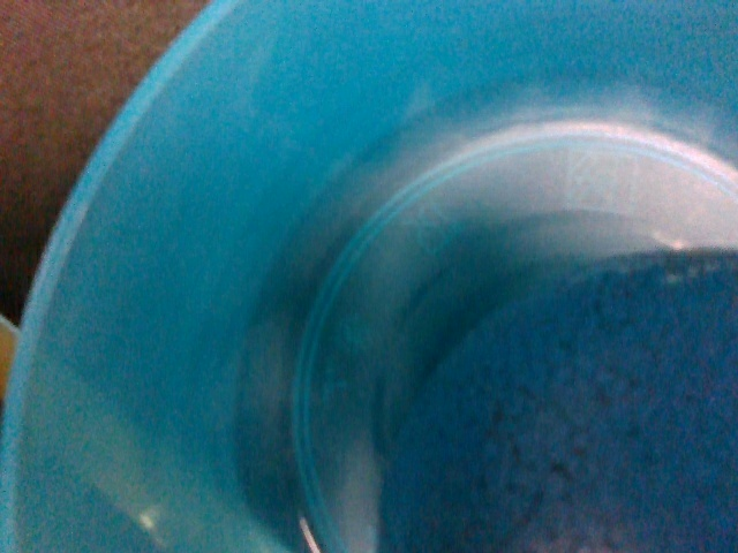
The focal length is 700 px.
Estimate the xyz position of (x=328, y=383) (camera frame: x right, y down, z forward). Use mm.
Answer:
(-6, 16, 104)

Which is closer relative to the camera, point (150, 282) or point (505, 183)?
point (150, 282)

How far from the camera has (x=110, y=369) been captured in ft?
0.223

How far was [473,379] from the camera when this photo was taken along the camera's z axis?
0.204 feet

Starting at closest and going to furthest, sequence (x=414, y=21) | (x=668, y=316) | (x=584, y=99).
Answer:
1. (x=668, y=316)
2. (x=414, y=21)
3. (x=584, y=99)

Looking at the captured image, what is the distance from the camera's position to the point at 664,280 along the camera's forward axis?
0.058 metres

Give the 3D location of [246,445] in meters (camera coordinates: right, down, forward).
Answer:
(-0.017, 0.024, 0.099)

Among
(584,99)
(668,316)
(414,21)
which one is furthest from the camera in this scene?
(584,99)

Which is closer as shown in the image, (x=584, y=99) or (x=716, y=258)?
(x=716, y=258)

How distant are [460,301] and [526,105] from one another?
0.097ft

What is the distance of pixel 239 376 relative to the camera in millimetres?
97

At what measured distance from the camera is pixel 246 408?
99 millimetres

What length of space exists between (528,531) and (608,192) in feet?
0.215

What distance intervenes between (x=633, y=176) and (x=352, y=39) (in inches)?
2.00

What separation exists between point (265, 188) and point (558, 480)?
0.049m

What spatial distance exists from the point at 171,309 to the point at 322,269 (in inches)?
1.19

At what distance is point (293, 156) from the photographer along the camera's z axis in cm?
8.4

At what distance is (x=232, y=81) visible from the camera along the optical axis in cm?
6.4

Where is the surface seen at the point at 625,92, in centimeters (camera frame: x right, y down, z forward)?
(3.6, -2.6, 10.0)

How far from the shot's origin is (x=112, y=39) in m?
0.104

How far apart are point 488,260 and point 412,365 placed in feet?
0.063

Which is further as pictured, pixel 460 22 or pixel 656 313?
pixel 460 22

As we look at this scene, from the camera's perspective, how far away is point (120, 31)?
10.4cm
